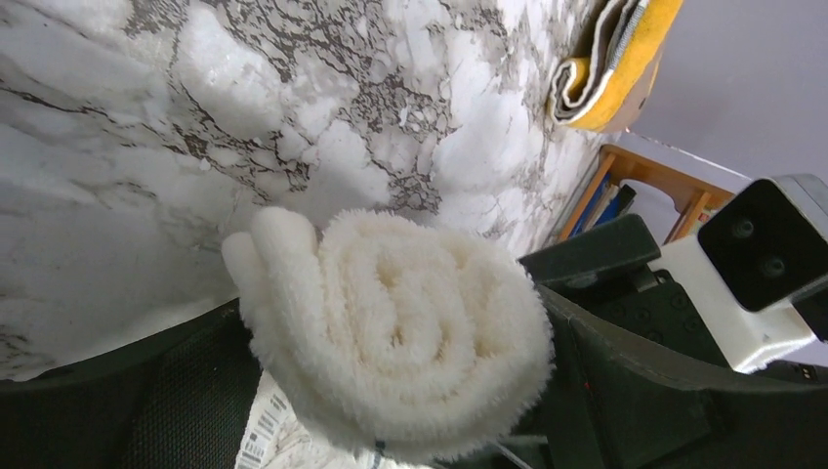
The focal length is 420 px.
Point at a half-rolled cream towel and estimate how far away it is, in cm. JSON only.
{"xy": [394, 315], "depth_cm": 10.2}
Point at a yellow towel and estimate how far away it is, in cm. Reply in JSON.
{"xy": [601, 82], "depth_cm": 30.8}
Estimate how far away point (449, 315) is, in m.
0.105
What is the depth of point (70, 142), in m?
0.090
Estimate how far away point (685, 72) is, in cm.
57.3
